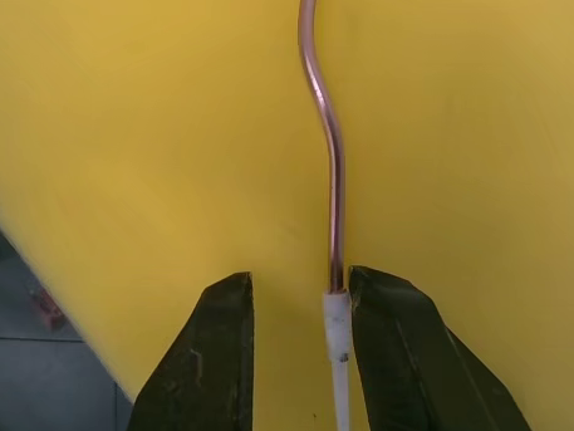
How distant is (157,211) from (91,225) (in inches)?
0.59

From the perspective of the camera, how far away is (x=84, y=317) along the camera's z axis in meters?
0.10

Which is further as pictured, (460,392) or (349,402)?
(349,402)

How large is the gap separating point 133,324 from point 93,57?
0.188 ft

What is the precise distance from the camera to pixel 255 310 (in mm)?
104

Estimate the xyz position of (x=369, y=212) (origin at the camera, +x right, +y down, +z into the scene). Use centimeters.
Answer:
(1.7, 0.0, 10.3)

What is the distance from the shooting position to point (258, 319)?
10.4 centimetres

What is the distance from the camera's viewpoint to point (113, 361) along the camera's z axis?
0.346 feet

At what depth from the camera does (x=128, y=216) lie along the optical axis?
104mm

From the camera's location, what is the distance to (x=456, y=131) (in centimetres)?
10.2

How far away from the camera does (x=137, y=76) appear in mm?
100

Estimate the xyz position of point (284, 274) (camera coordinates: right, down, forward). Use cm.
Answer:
(-0.1, 1.3, 10.4)

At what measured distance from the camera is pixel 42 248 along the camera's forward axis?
0.339ft

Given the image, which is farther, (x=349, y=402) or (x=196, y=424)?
(x=349, y=402)

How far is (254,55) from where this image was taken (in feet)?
0.32

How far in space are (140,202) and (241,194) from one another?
0.86 inches

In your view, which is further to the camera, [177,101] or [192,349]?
[177,101]

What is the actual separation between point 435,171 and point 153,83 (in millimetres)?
60

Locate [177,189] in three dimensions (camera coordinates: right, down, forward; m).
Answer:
(-0.023, -0.005, 0.103)

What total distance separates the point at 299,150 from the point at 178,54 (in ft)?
0.10

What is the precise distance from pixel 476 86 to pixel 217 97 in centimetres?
5.2
